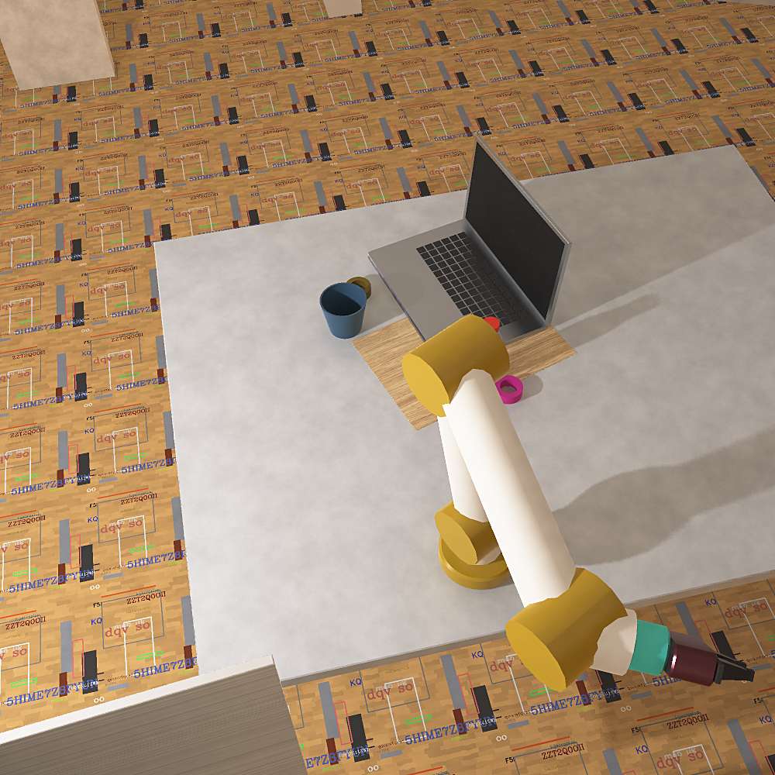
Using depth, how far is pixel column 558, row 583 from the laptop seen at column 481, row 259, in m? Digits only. 0.99
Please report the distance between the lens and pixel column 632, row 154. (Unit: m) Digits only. 3.14
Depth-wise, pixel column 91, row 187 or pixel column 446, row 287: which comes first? pixel column 446, row 287
